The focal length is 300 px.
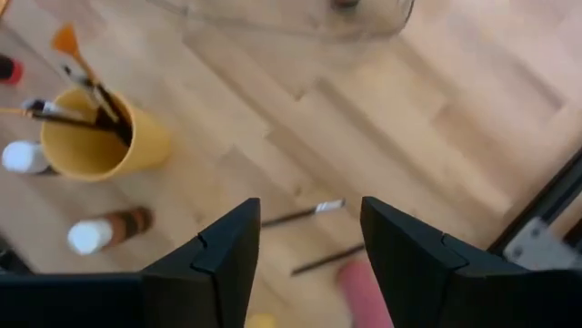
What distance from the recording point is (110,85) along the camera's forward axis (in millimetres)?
360

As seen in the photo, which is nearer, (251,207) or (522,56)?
(251,207)

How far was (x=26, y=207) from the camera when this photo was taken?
0.354m

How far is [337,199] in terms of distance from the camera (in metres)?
0.348

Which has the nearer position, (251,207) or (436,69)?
(251,207)

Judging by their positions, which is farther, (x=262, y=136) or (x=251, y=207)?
(x=262, y=136)

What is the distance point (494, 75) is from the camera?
1.154 ft

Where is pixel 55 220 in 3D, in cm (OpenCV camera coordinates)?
(-28.0, 7.1, 35.2)

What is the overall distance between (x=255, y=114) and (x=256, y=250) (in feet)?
0.891

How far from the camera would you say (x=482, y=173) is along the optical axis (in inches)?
13.70

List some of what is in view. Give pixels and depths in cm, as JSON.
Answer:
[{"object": "pink bottle", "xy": [362, 284], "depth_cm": 33.0}]

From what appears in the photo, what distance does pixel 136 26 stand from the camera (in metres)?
0.361

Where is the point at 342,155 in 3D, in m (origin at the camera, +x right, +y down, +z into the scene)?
(0.063, -0.008, 0.351)

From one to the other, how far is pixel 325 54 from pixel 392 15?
0.095m

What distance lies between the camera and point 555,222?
13.60 inches

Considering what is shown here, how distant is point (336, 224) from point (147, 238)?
8.82 inches

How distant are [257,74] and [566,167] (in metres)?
0.382

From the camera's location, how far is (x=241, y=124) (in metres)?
0.354
